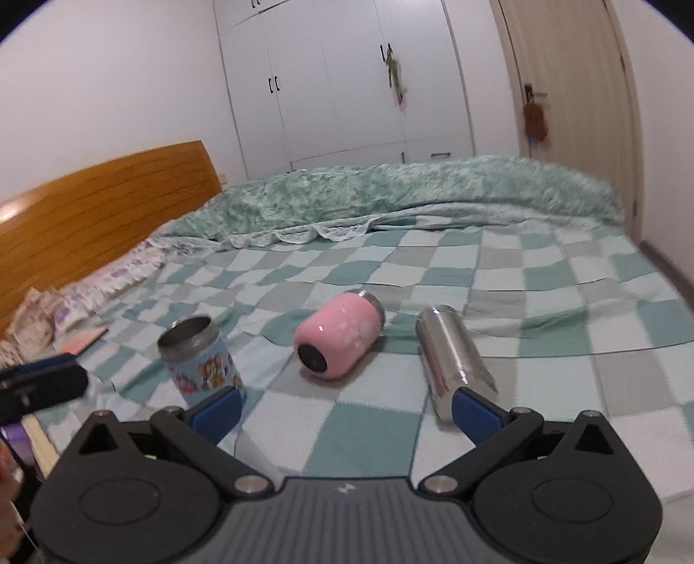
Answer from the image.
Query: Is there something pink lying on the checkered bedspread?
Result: Yes, a pink rounded container is lying on it.
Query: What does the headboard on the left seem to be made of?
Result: The headboard seems to be made of wood.
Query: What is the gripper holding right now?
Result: nothing
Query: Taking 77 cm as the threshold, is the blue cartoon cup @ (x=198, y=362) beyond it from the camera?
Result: No.
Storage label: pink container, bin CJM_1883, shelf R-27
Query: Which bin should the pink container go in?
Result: CJM_1883
